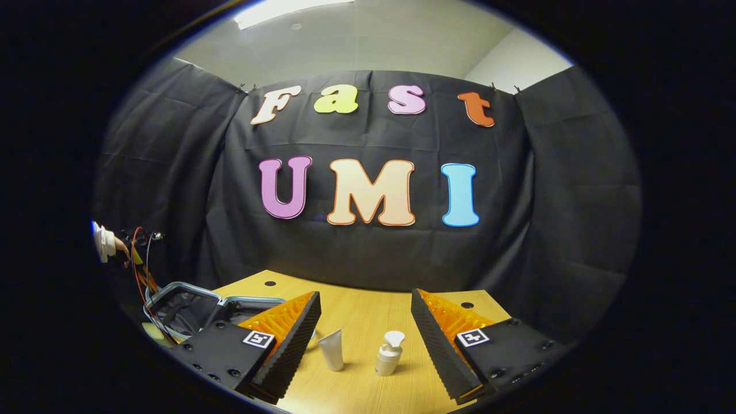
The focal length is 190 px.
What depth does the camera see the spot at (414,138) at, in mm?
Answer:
I'd say 768 millimetres.
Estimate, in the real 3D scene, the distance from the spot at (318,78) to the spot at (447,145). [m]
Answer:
roughly 0.917 metres
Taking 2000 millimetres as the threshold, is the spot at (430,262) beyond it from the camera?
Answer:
no
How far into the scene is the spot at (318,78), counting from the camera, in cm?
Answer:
I'd estimate 83.0 centimetres.
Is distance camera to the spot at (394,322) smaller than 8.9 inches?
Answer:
no
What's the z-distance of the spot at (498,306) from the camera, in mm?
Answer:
I'd say 515 millimetres.
